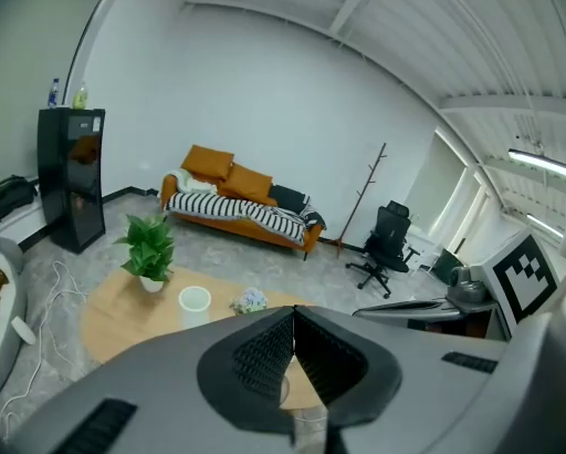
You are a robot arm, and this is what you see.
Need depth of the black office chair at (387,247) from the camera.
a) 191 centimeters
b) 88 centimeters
a
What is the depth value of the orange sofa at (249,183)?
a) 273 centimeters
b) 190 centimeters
b
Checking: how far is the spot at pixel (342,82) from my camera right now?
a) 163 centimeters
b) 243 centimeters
a
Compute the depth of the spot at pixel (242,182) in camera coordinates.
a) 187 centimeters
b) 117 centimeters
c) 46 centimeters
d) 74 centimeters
a
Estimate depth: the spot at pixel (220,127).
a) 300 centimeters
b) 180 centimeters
b
